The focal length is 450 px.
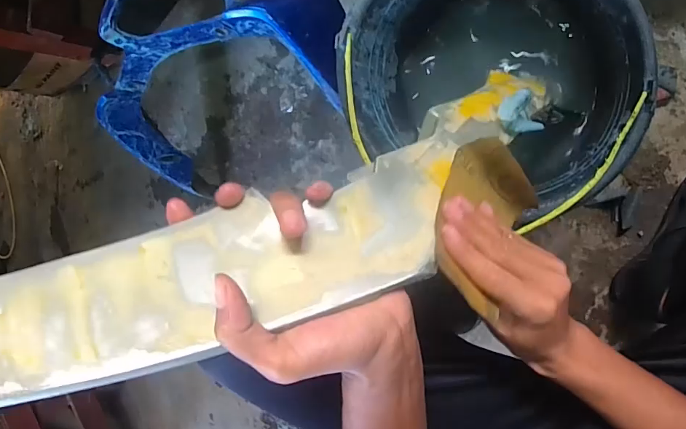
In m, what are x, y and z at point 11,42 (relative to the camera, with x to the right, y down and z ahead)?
(-0.619, -0.298, 0.607)

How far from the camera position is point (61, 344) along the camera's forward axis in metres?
0.199

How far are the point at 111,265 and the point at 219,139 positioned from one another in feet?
2.164

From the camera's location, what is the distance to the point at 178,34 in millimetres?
505

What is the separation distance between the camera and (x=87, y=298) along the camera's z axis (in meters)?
0.218

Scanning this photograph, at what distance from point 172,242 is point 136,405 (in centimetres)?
101.0

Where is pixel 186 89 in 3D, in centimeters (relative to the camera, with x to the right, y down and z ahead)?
(-34.0, -26.1, 89.0)

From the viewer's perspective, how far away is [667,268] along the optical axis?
484mm

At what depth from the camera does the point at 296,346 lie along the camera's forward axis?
220mm

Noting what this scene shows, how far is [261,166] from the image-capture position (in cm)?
82.9

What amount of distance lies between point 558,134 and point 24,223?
1.515 metres

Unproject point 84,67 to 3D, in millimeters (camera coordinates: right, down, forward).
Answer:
(-616, -331, 883)

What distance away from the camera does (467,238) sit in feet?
0.913

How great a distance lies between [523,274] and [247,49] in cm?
70.5

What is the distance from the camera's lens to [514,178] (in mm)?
310

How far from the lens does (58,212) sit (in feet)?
3.679
